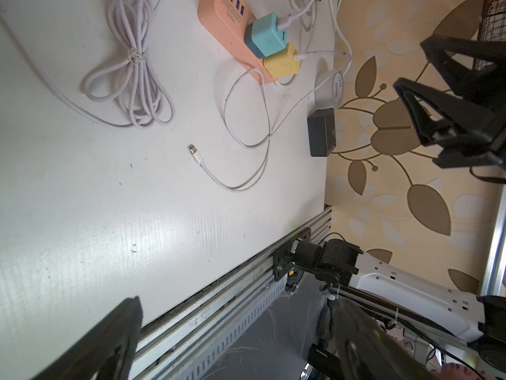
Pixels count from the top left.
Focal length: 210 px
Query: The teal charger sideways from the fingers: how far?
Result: Right 1.4 inches.
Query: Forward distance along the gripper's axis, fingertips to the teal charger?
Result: ~10.8 inches.
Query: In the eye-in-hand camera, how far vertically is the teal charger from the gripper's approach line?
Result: Up 5.0 inches.
